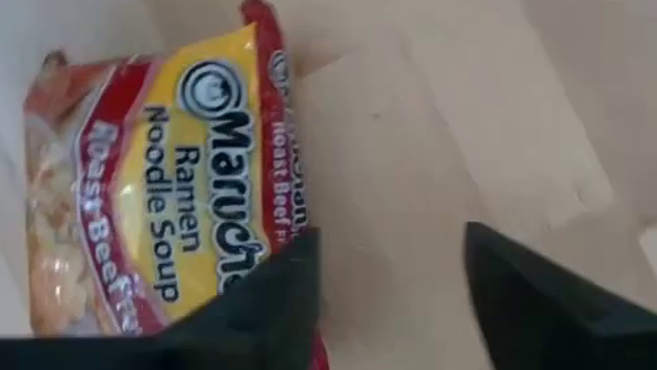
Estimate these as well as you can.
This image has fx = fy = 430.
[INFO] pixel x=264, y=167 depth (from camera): 14 centimeters
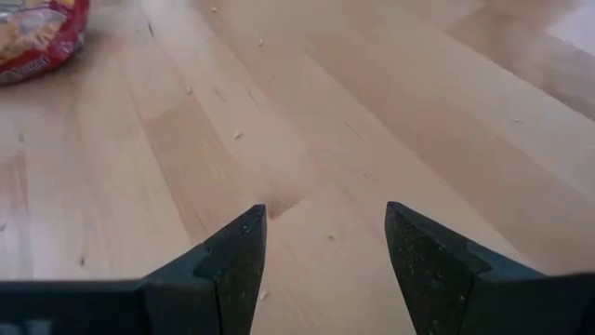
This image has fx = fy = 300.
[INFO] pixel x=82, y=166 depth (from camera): 22 centimeters
